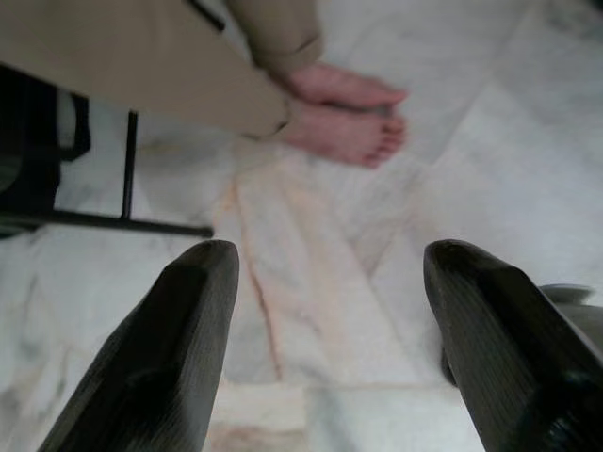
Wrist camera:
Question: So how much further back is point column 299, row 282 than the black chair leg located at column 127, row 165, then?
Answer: 9.3cm

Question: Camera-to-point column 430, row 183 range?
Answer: 64.4cm

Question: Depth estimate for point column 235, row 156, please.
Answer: 77.5cm

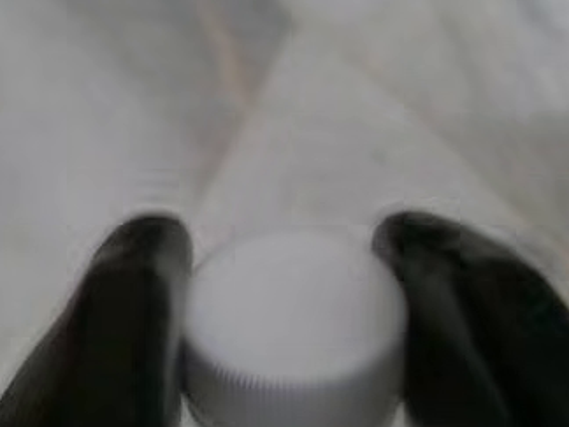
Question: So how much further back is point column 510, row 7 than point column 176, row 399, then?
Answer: 69.0cm

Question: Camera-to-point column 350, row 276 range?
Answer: 9.1cm

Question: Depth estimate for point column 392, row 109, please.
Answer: 70.9cm

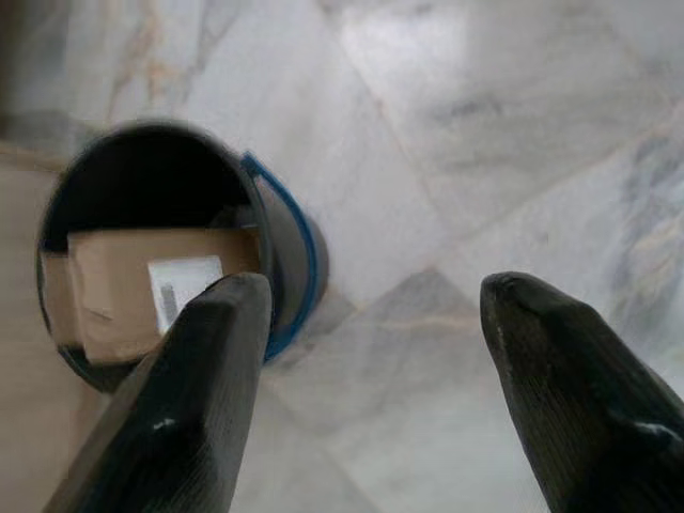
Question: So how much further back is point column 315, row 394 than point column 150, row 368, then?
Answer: 62.2cm

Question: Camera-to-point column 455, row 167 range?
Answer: 64.8cm

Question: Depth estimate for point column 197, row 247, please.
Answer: 61.8cm

